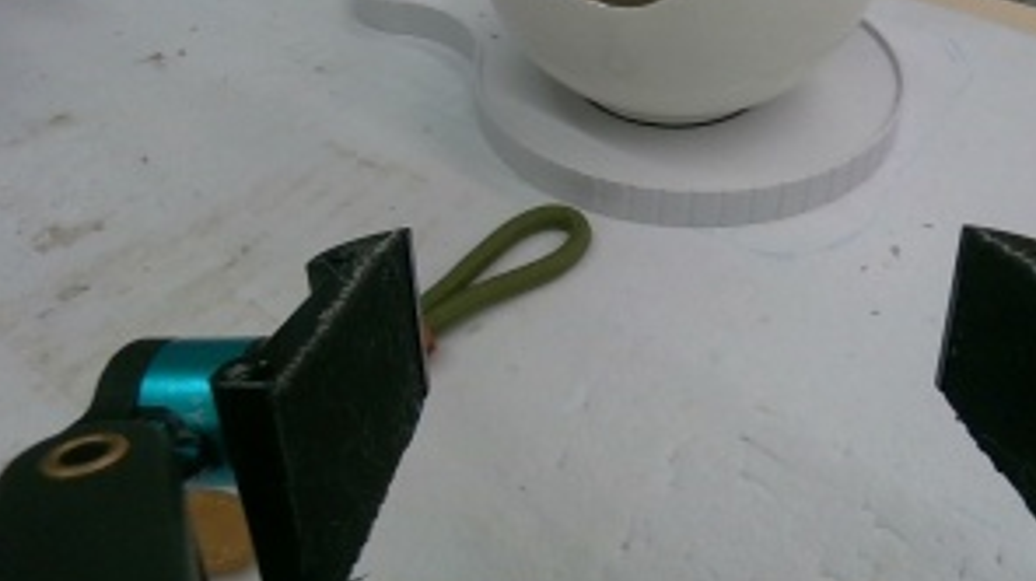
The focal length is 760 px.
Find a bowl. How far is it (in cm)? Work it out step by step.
Position in the image: (680, 54)
Endpoints: (498, 12), (862, 12)
Size in pixels = 862 - 498 = 364 px
Actual size: about 11.5 cm
Distance from the camera = focal length * actual size / size in pixels = 760 * 11.5 / 364 = 24.0 cm
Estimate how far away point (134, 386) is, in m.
0.080
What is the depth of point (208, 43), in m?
0.335
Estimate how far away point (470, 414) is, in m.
0.202
